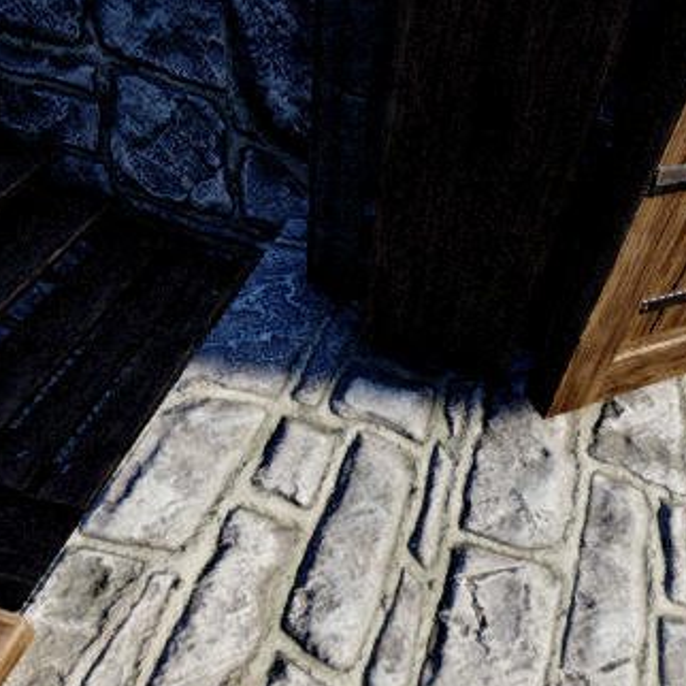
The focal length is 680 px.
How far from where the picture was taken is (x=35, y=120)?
14.3 feet

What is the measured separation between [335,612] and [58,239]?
3.58 m

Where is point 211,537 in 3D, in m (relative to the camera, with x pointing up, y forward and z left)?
(-0.36, 1.33, 0.23)

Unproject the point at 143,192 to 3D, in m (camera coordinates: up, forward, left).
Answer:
(0.94, 4.47, 1.20)

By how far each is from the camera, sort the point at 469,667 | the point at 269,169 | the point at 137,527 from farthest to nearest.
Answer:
1. the point at 269,169
2. the point at 137,527
3. the point at 469,667

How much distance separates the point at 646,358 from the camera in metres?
1.49

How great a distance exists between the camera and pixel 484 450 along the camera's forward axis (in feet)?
4.84

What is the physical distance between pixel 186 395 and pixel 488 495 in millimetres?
690

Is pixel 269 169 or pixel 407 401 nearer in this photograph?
pixel 407 401

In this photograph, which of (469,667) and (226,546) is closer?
(469,667)

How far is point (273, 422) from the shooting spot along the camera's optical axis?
1.51 metres

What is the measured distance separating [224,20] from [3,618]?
4.67ft

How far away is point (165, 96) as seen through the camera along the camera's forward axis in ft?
12.8

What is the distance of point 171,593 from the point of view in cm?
126

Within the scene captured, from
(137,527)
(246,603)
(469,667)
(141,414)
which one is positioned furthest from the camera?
(141,414)

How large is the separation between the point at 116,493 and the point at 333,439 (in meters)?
0.43

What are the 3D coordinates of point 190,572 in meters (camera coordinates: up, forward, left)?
(-0.41, 1.28, 0.26)

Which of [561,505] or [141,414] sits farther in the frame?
[141,414]

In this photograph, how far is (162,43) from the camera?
3685 millimetres

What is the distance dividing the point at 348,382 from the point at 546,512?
531 millimetres

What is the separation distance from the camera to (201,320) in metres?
4.18

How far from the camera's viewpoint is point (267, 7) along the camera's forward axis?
5.40 ft

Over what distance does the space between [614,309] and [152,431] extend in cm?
98
